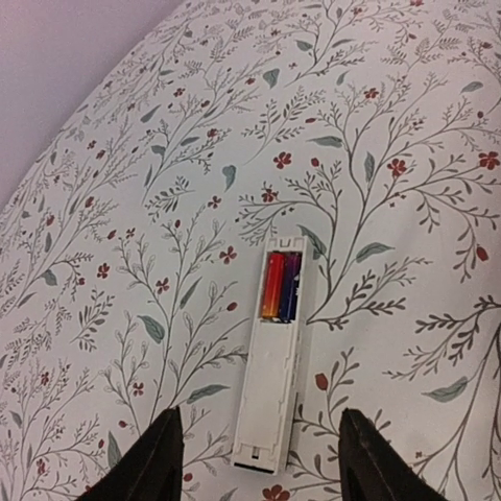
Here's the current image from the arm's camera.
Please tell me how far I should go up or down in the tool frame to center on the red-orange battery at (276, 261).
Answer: 2.2 cm down
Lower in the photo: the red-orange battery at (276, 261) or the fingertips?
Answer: the fingertips
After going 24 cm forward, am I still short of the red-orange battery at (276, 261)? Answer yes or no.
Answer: no
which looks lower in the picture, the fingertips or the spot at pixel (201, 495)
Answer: the spot at pixel (201, 495)
